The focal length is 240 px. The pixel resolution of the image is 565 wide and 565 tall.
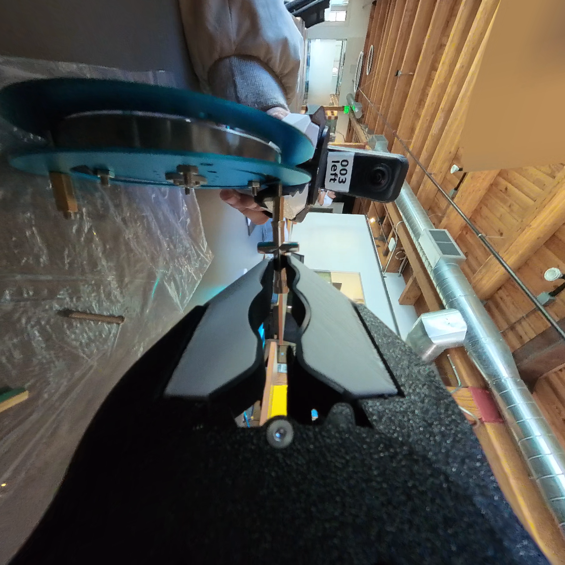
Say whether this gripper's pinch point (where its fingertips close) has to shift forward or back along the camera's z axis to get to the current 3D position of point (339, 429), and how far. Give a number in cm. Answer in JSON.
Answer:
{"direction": "back", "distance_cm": 10.0}

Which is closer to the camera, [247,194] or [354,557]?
[354,557]

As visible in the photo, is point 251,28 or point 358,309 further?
point 251,28

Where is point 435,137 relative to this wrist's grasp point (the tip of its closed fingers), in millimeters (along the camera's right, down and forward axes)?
(2764, -2594, 4125)

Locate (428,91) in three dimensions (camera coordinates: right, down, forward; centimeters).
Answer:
(284.3, -372.2, 463.1)

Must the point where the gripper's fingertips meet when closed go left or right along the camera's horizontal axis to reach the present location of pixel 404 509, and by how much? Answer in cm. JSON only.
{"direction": "right", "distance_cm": 2.2}

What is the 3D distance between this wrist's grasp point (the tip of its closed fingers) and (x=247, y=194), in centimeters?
7.0

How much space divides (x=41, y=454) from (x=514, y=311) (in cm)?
398.9

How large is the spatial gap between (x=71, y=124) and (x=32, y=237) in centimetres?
6.6

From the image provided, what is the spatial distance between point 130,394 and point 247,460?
0.038 m

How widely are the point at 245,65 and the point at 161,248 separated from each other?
194 millimetres

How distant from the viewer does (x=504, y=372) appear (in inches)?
87.41

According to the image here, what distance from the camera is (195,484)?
1.74 inches

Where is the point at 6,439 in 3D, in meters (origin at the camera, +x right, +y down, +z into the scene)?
(-0.115, 0.065, 0.099)

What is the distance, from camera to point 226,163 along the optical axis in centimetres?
8.1

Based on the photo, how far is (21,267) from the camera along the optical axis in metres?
0.101

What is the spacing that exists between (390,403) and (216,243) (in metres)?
0.309

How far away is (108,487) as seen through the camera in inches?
1.73

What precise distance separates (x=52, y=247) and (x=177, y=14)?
233 mm

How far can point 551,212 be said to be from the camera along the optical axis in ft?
7.501

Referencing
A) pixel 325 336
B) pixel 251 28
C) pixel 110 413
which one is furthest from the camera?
pixel 251 28

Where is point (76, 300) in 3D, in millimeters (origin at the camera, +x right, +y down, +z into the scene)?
(-110, 9, 126)

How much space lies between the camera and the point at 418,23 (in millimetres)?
4551

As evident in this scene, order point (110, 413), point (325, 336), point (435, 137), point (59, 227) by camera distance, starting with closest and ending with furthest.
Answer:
point (110, 413)
point (325, 336)
point (59, 227)
point (435, 137)

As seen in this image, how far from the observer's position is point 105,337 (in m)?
0.147

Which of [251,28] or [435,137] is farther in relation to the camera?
[435,137]

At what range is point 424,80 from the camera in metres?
4.699
